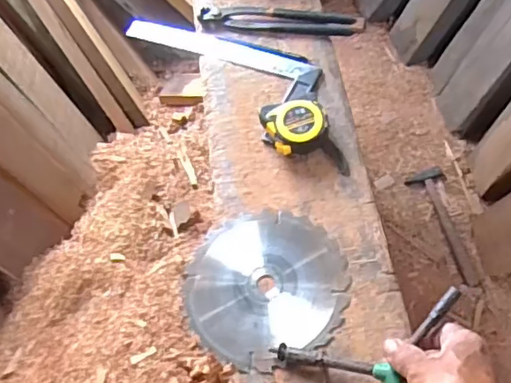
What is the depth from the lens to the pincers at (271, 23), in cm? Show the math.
Edges: (197, 15), (365, 26)
Real span across the view ≈ 23.4 cm
Apparent span = sqrt((365 - 197)^2 + (26 - 15)^2) = 168 px
Focal length ≈ 570 px
Depth = focal length * real span / apparent span = 570 * 23.4 / 168 = 79.4 cm
